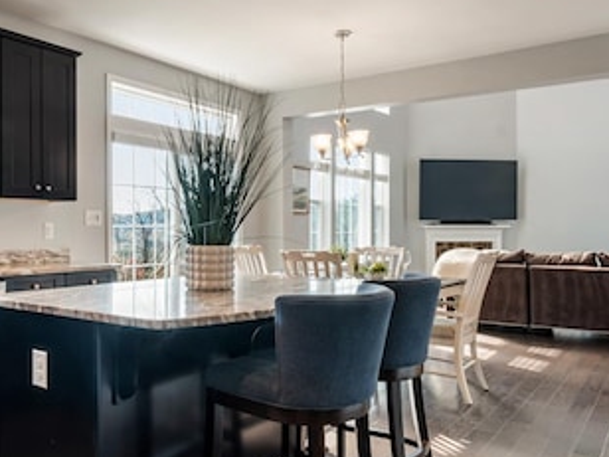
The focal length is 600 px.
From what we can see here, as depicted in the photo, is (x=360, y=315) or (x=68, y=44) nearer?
(x=360, y=315)

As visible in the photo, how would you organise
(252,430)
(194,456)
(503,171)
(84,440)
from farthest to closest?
(503,171) > (252,430) > (194,456) > (84,440)

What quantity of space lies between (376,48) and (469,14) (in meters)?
0.93

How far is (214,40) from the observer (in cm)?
497

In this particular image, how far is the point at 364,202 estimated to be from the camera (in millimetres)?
9819

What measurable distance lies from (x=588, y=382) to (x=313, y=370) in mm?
3730

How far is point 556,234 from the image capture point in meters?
10.6

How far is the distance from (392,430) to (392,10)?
3142 mm

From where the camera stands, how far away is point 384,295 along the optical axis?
6.60 ft

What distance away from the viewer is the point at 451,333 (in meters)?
4.45

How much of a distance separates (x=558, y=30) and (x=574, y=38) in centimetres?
30

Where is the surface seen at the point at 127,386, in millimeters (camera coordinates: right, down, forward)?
(-604, 537, 1952)

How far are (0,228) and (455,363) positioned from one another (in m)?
3.34

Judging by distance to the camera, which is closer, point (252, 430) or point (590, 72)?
point (252, 430)

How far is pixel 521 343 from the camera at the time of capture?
646cm

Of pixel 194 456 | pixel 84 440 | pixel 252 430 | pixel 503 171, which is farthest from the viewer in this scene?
pixel 503 171

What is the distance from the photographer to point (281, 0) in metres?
4.21

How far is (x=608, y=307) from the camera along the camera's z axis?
6.48 meters

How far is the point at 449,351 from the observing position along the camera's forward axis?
5493mm

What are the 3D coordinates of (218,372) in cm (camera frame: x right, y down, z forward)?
(-32, 52, 211)

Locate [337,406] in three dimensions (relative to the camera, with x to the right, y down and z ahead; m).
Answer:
(0.09, 0.57, 1.95)

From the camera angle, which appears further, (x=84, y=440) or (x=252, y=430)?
(x=252, y=430)

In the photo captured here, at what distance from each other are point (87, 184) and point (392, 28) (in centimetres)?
274
